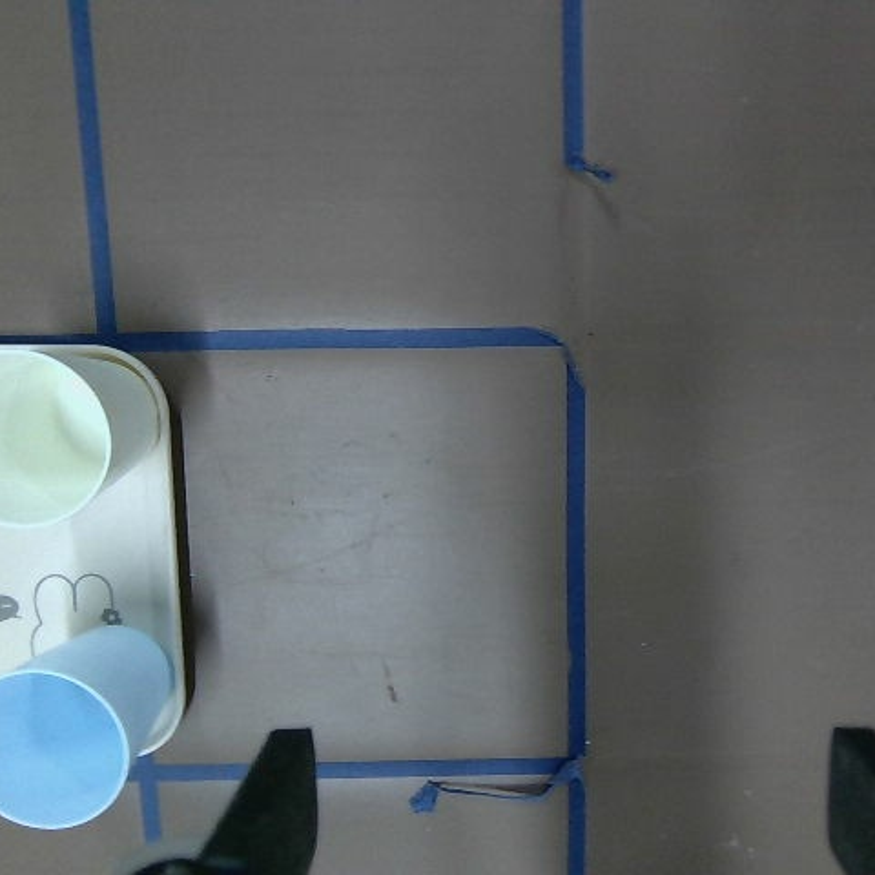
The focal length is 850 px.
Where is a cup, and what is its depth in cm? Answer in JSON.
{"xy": [50, 739], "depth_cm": 42.8}
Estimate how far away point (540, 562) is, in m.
0.459
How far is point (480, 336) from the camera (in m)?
0.439
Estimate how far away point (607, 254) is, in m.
0.434
